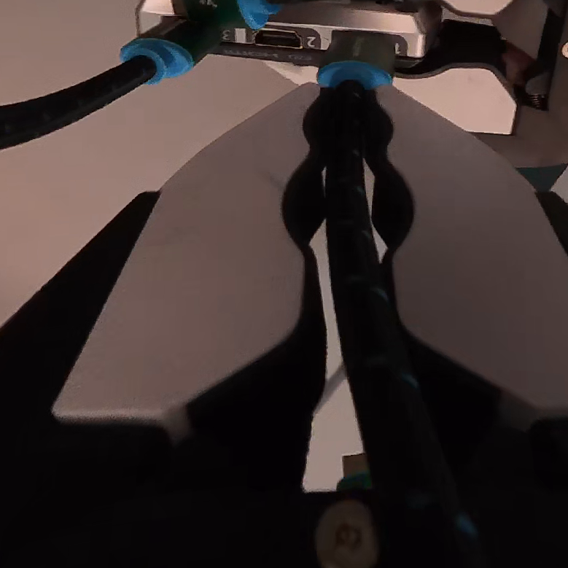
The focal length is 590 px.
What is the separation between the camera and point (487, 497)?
0.192 feet

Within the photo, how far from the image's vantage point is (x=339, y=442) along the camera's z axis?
2.248 ft

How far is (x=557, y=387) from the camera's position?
68 millimetres

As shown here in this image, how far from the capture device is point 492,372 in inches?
2.78

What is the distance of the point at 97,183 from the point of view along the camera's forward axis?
1.180 ft

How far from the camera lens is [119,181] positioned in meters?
0.366

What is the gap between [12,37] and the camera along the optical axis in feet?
0.939

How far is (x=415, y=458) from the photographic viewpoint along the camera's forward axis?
0.063 m

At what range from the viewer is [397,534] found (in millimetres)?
57
